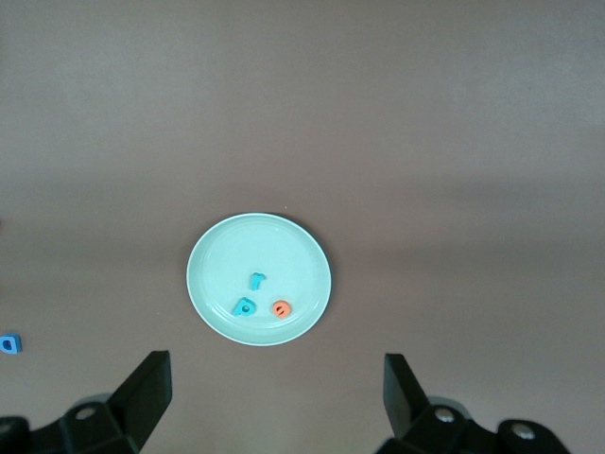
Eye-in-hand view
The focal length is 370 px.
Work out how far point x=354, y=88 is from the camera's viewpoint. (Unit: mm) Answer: Along the camera's viewing axis, point x=354, y=88 is 447 millimetres out.
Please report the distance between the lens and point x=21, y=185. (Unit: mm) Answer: The estimated depth of point x=21, y=185 from the camera is 498 millimetres.
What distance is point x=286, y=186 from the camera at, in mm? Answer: The image puts point x=286, y=186 at a depth of 484 millimetres.
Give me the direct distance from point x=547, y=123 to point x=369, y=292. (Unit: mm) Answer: From point x=547, y=123 to point x=369, y=292 it is 314 millimetres.
